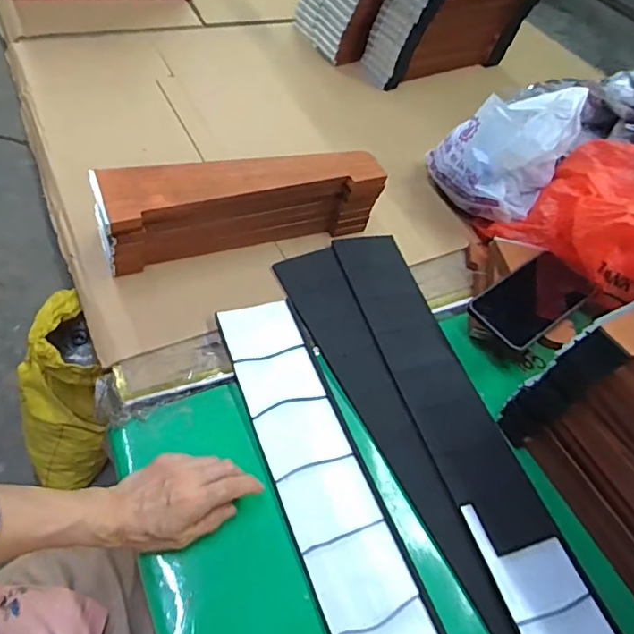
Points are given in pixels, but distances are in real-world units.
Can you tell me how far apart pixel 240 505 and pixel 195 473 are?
56 mm

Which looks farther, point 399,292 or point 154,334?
point 399,292

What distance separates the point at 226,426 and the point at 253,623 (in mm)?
168

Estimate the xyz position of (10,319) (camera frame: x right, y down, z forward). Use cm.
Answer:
(-78.4, 0.4, 123.6)

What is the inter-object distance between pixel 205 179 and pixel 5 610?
445 mm

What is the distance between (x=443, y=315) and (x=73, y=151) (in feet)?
1.831

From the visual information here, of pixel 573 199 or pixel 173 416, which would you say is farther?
pixel 573 199

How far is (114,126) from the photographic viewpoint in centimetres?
73.0

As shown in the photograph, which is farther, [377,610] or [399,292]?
[399,292]

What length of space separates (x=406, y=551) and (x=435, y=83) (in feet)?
2.953

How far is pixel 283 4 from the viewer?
3.531ft

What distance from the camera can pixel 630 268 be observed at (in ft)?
2.255

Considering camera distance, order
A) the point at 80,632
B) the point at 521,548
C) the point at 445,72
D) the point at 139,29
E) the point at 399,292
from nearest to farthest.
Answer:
1. the point at 80,632
2. the point at 521,548
3. the point at 399,292
4. the point at 139,29
5. the point at 445,72

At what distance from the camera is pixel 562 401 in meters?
0.545

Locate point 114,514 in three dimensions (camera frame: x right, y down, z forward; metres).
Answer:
(-0.172, 0.163, 0.435)

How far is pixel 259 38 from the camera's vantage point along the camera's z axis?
3.169 ft

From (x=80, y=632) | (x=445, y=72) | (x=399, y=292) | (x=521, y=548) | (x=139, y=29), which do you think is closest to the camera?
(x=80, y=632)

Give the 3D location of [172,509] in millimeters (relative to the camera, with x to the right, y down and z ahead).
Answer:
(-125, 159, 443)

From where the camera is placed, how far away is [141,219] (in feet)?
1.706

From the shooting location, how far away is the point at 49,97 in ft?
2.401

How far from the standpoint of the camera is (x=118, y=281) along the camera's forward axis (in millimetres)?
589

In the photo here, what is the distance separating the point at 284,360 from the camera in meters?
0.594

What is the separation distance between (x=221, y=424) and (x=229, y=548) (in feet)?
0.379
